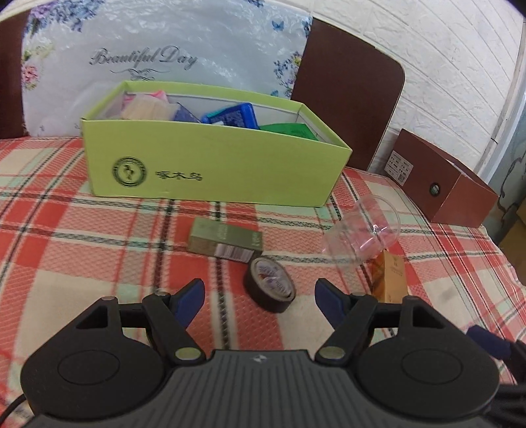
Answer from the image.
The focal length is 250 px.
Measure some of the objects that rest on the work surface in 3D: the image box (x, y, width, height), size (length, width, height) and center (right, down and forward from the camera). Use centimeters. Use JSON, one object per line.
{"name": "black tape roll", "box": [243, 256, 53, 57], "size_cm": [4.4, 3.0, 1.8], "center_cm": [0.4, 5.7, 18.5]}
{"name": "green small box", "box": [187, 217, 76, 46], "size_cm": [6.0, 2.2, 2.2], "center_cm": [-3.2, 2.6, 20.5]}

